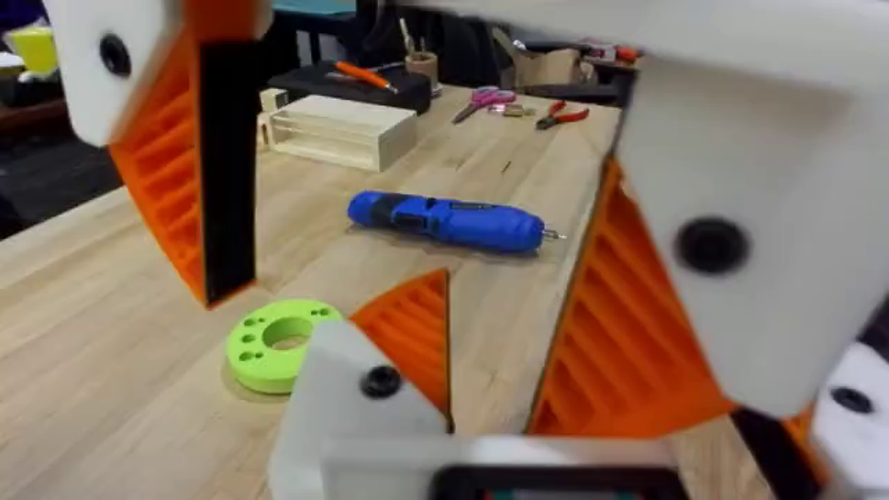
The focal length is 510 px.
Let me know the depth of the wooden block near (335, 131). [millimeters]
695 mm.

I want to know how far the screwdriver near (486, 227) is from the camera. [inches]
19.4 in.

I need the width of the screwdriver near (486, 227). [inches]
1.7 in.

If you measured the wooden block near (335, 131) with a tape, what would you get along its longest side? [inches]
8.3 in.

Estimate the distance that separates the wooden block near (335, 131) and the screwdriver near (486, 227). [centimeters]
31.2 cm.

